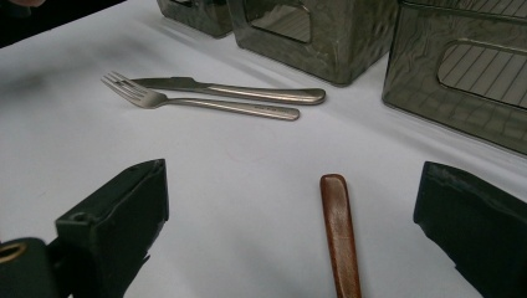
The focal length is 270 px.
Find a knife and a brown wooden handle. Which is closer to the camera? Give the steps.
Knife: pixel (297, 96), depth: about 22.6 cm
Brown wooden handle: pixel (336, 201), depth: about 15.6 cm
Depths: 15.6 < 22.6
Closer: brown wooden handle
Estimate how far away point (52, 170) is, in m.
0.221
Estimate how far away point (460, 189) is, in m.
0.071
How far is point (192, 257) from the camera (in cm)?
15.3
